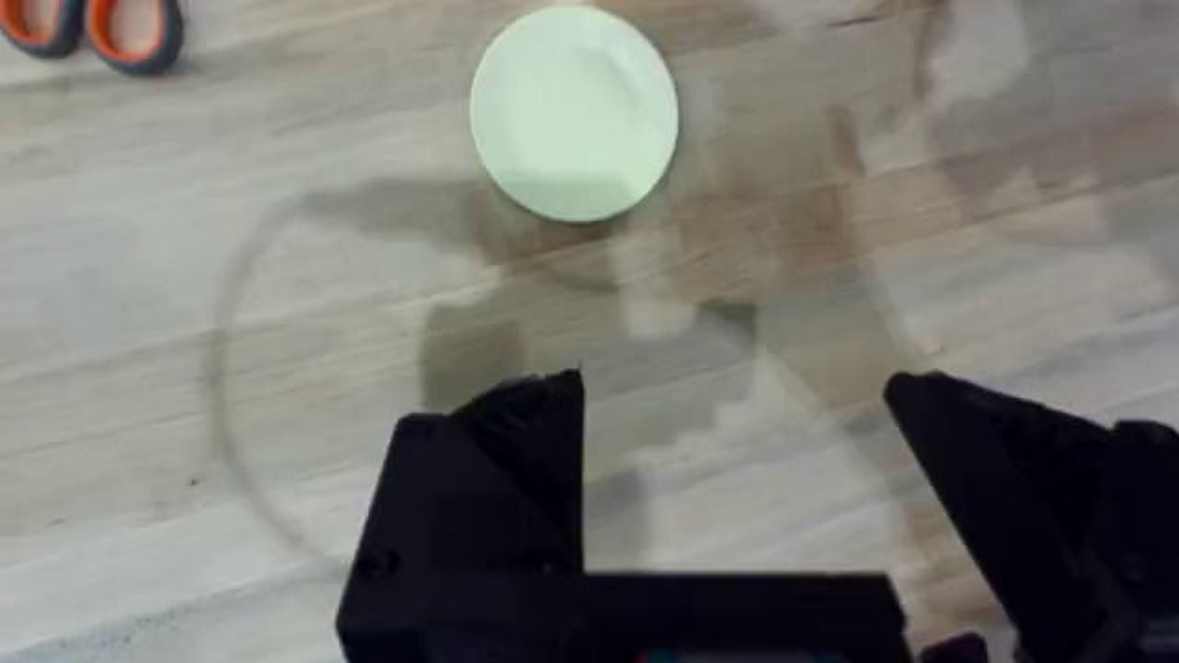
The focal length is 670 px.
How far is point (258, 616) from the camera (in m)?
0.374
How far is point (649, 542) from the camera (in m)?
0.410
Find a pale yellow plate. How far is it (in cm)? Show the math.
Pixel: (573, 113)
Edge pixels: (468, 114), (678, 114)
Size in pixels = 678 - 468 = 210 px
True size: about 11.6 cm
Distance from the camera = focal length * true size / size in pixels = 670 * 11.6 / 210 = 37.0 cm
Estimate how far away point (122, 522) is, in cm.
35.4
